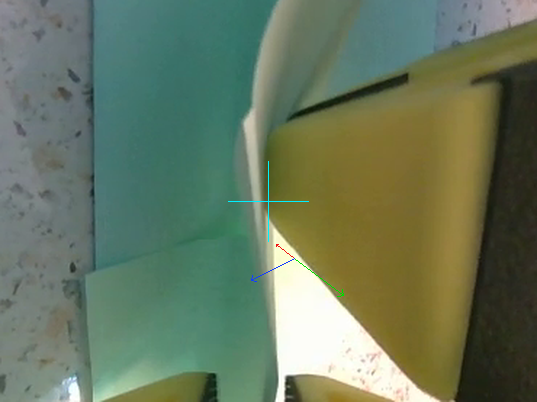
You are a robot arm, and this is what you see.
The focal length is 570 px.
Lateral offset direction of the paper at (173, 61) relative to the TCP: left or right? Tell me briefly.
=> The paper at (173, 61)? left.
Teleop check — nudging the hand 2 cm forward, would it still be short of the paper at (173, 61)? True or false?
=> true
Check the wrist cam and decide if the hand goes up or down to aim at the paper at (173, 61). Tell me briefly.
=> Looks like up.
